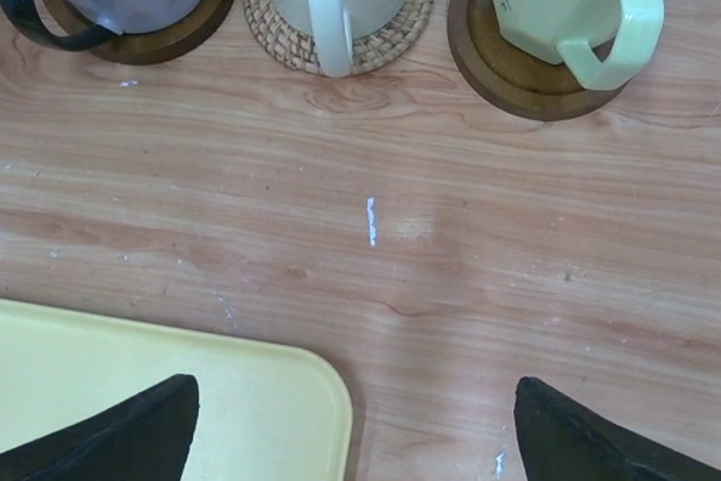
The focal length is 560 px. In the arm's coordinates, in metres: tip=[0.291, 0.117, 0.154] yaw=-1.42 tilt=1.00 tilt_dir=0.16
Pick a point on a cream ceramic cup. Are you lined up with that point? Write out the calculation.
Cream ceramic cup: at (339, 0)
Where the gripper would land if lowered straight down: (366, 391)
Error right in the image ~ -0.010 m
Error up in the image ~ 0.155 m
Image right, in the arm's axes = (cos(yaw), sin(yaw)) = (cos(-1.42), sin(-1.42)) = (0.150, -0.989)
Image up, in the arm's axes = (-sin(yaw), cos(yaw)) = (0.989, 0.150)
Move = error right * image right + error up * image up = -0.010 * (0.150, -0.989) + 0.155 * (0.989, 0.150) = (0.152, 0.033) m
New position = tip + move = (0.291, 0.117) + (0.152, 0.033) = (0.443, 0.150) m
Length of the move = sqrt(0.152**2 + 0.033**2) = 0.156 m
Lined up (within 0.02 m)? 0.156 >= 0.02, so no
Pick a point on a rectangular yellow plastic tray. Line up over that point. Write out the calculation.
Rectangular yellow plastic tray: at (110, 365)
Where the gripper would land if lowered straight down: (366, 391)
Error right in the image ~ -0.133 m
Error up in the image ~ 0.012 m
Image right, in the arm's axes = (cos(yaw), sin(yaw)) = (cos(-1.42), sin(-1.42)) = (0.150, -0.989)
Image up, in the arm's axes = (-sin(yaw), cos(yaw)) = (0.989, 0.150)
Move = error right * image right + error up * image up = -0.133 * (0.150, -0.989) + 0.012 * (0.989, 0.150) = (-0.008, 0.133) m
New position = tip + move = (0.291, 0.117) + (-0.008, 0.133) = (0.283, 0.250) m
Length of the move = sqrt((-0.008)**2 + 0.133**2) = 0.133 m
Already lined up (within 0.02 m)? 0.133 >= 0.02, so no
